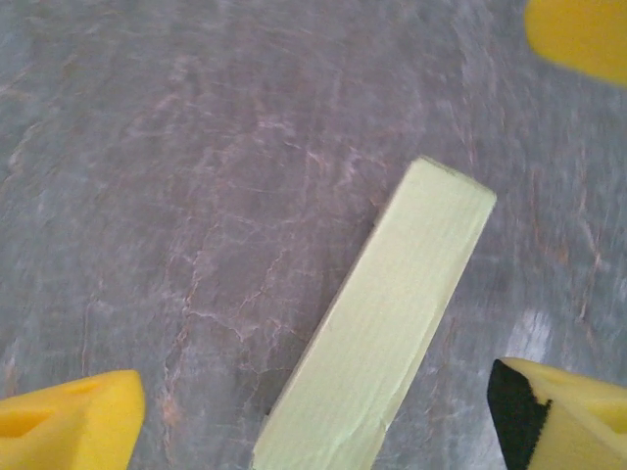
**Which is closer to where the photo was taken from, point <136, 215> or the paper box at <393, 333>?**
That's the paper box at <393, 333>.

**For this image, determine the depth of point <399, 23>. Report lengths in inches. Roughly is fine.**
It's 13 inches away.

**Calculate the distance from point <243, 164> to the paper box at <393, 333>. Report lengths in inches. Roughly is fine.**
About 7 inches apart.

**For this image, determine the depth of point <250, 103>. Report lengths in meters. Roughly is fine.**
I'd say 0.30 meters.

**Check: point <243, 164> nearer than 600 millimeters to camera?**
Yes

